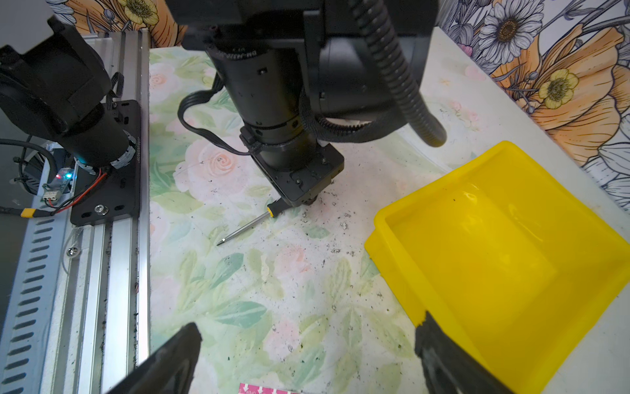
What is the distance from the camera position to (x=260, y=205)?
12.00 inches

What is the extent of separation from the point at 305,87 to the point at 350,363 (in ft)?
0.808

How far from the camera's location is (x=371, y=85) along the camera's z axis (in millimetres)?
112

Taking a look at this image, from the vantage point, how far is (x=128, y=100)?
356 mm

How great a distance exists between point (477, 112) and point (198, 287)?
56.1 centimetres

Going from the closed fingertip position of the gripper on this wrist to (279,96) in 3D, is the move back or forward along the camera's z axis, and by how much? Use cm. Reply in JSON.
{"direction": "forward", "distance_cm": 4.9}

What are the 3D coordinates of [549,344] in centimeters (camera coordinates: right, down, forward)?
(20.9, 11.2, 19.0)

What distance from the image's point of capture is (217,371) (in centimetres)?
21.9

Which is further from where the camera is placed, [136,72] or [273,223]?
[136,72]

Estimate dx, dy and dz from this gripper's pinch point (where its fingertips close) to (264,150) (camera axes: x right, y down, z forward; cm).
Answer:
(-3.8, -9.6, 9.4)

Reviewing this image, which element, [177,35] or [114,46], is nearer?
[114,46]

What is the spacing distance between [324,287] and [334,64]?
0.220 m

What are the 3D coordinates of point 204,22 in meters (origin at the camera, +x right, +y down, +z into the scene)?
(-0.047, -0.078, 0.099)

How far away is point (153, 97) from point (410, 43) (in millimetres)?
433

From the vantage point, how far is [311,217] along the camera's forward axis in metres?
0.303

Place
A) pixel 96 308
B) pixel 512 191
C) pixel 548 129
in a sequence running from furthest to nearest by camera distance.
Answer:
1. pixel 548 129
2. pixel 512 191
3. pixel 96 308

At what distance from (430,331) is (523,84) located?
652mm

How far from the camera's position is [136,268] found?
257 millimetres

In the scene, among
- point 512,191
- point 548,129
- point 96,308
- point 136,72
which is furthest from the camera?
point 548,129

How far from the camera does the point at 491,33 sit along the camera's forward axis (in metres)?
0.521

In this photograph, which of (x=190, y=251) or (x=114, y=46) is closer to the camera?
(x=190, y=251)

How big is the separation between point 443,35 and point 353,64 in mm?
660

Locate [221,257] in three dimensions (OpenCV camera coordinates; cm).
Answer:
(-10.7, 5.8, 26.8)

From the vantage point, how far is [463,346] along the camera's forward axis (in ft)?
0.588

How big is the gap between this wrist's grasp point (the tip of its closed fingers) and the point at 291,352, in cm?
16.6

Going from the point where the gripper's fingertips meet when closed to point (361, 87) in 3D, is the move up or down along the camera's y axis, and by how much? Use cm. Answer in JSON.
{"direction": "up", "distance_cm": 10.8}

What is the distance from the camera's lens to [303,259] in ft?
0.907
